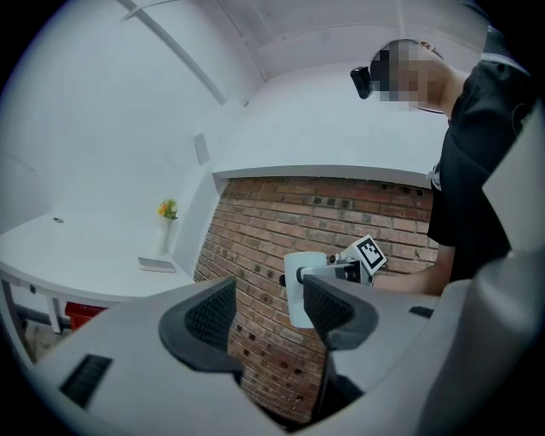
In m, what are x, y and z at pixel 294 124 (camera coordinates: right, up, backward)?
(0.125, 0.544, -0.655)

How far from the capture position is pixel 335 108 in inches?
22.47

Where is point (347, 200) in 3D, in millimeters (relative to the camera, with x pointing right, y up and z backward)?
(345, 78, -547)

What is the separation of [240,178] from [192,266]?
733 mm

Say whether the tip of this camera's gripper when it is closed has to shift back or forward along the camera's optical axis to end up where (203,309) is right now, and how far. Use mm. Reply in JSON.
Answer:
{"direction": "back", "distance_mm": 57}

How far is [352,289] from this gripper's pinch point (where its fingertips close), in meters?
0.06

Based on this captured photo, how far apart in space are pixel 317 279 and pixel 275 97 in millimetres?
1378

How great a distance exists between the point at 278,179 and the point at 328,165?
33.0 cm

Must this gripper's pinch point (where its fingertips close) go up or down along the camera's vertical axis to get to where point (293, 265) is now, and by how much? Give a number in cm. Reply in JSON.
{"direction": "down", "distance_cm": 3.0}

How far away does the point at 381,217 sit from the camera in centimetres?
45.6

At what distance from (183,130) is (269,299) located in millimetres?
1212

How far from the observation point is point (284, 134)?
0.65 metres

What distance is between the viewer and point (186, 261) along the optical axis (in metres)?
0.76

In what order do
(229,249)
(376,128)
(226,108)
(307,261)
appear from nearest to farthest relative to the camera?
(307,261) → (376,128) → (229,249) → (226,108)

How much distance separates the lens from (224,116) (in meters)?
0.86

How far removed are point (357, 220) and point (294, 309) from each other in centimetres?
47.5

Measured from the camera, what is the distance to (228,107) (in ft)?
2.87

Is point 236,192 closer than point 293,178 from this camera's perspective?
No

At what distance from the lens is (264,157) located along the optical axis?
2.155 ft

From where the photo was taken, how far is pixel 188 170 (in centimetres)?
83.3

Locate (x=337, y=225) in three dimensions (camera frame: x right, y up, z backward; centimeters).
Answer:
(28.6, -3.5, -53.2)

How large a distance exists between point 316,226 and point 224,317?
55.1cm

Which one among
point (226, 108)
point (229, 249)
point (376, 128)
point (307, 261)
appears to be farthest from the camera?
point (226, 108)

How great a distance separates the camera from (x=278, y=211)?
68.3 centimetres

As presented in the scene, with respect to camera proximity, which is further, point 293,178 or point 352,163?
point 293,178

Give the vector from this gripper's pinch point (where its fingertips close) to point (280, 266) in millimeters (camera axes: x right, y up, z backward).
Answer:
(28, -179, -466)
